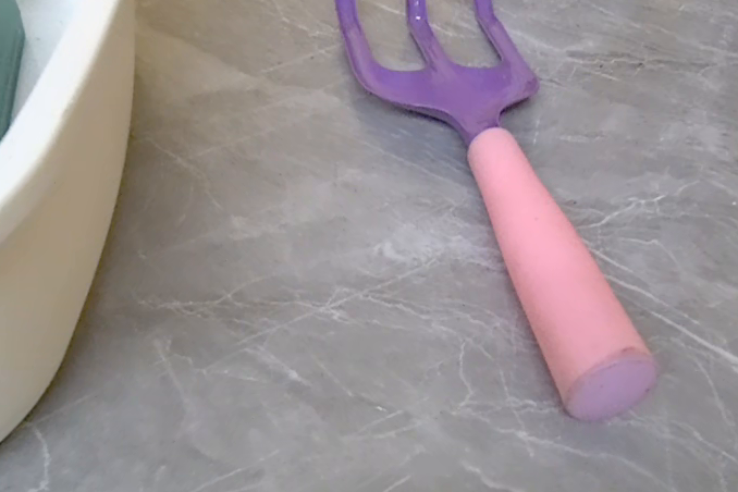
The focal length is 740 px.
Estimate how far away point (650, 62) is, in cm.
32.4
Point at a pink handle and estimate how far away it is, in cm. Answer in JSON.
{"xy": [595, 356], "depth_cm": 19.1}
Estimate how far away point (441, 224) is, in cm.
25.0
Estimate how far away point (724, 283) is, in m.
0.24
